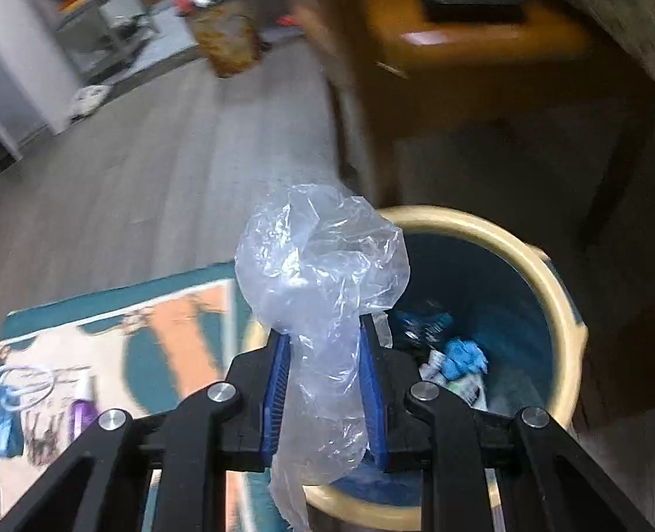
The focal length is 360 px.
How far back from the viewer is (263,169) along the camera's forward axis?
0.804 metres

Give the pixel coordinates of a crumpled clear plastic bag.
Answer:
[321,288]

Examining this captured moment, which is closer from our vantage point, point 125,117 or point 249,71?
point 249,71

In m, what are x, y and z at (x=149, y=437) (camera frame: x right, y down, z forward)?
(-0.040, 0.040, 0.068)

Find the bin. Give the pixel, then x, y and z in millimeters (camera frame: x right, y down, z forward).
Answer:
[555,323], at (175, 48, 235)

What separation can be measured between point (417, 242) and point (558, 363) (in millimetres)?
168

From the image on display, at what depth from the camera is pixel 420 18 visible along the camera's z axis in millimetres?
212

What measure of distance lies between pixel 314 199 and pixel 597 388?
1.572 ft

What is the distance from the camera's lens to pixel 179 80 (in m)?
1.243

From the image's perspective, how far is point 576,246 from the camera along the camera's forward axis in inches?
20.62

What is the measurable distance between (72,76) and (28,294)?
1.469 meters

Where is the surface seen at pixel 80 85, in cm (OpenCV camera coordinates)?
(-147.4, -104.1, 156.3)

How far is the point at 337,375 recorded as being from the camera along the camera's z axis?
11.1 centimetres

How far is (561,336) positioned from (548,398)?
4.8cm

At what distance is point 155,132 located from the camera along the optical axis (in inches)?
41.53

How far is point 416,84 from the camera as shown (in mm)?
219

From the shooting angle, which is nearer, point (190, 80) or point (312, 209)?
point (312, 209)

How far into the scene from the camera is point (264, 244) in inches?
4.44

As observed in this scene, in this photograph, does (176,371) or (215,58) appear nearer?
(176,371)
